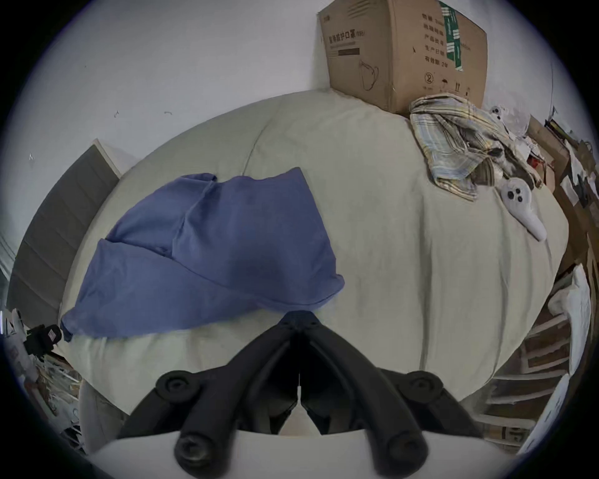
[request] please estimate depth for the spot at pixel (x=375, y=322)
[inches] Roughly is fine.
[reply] Around 5 inches.
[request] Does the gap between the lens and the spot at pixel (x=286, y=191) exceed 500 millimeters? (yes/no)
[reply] no
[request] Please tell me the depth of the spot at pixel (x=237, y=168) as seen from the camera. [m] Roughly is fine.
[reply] About 0.30 meters from the camera.
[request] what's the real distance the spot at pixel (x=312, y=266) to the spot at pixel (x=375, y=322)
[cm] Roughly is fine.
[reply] I'd say 8 centimeters.
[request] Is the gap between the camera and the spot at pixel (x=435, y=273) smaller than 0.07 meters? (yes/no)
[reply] no
